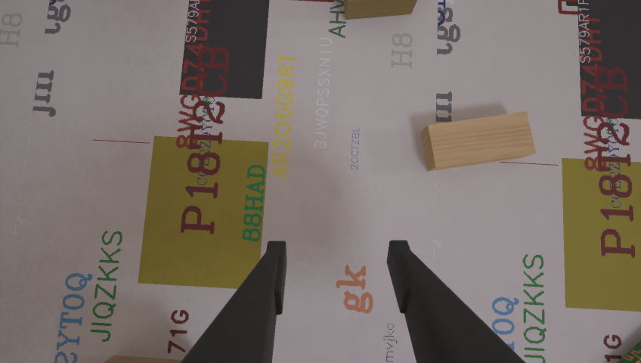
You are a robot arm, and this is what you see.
From the lens, the block seen at <477, 141> is about 18 cm away.
The range from the camera to the point at <217, 85> is 20 cm.
The straight-line distance between the point at <551, 144> and the block seen at <477, 141> is 5 cm.
The depth of the point at <158, 106> is 20 cm.
In camera coordinates, the point at <512, 48> has a depth of 20 cm.
The z-distance from the camera to the point at <551, 144> is 20 cm.
The point at <316, 163> and the point at <410, 342> sit about 11 cm from each other.
The direct distance between the point at <512, 48> and the point at <158, 106> works out to 21 cm.
